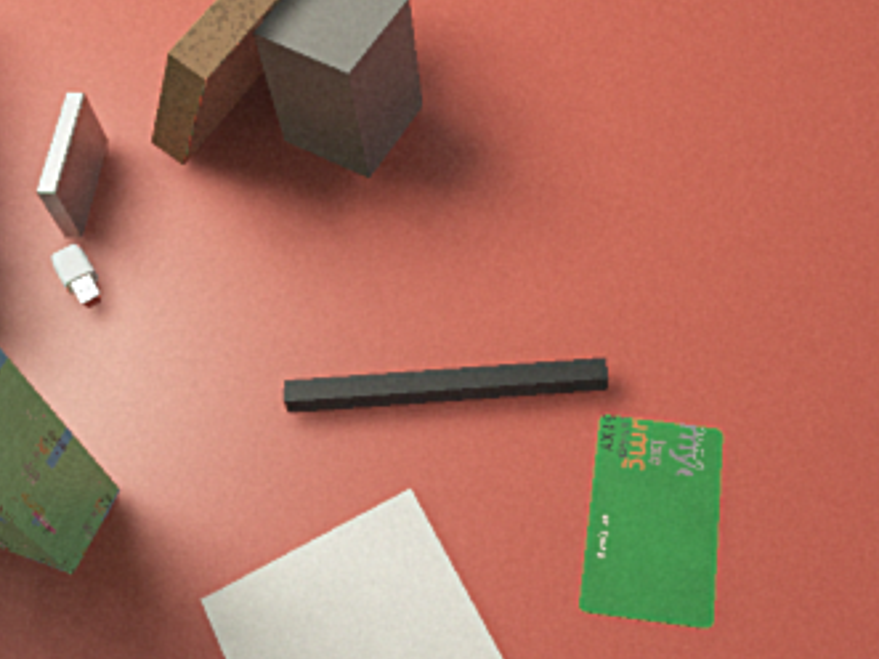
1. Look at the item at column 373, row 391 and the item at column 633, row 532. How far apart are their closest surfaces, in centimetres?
1.2
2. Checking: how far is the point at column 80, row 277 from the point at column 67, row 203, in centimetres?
3.5
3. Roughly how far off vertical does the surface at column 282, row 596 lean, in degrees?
90
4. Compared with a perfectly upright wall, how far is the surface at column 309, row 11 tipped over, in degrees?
90
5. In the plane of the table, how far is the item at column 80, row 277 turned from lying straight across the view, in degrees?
58
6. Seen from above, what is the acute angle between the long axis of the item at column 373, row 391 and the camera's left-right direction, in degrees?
2
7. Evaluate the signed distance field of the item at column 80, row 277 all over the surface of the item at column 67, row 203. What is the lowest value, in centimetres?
0.9
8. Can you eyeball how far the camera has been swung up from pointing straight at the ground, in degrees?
28
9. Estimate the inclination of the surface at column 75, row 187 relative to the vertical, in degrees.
0
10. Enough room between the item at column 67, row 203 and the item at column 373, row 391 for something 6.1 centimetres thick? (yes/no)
yes
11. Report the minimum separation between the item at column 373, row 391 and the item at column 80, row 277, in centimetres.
10.0
